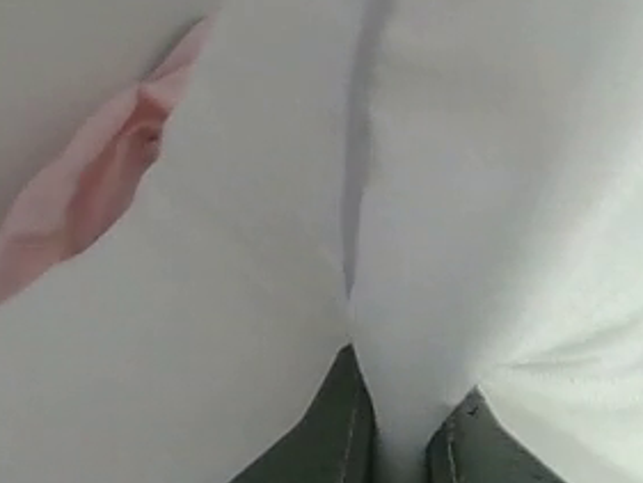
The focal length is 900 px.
| the surface at [394, 470] depth estimate | 0.107 m. |
| the surface at [440, 367] to the surface at [483, 452] straight line | 0.030 m. |
| the surface at [534, 37] range from camera | 0.146 m. |
| the surface at [483, 452] camera distance | 0.094 m. |
| the surface at [440, 367] distance to camera | 0.124 m. |
| the surface at [145, 69] observed depth | 0.393 m. |
| distance to the surface at [380, 179] minus distance to the surface at [479, 394] | 0.026 m. |
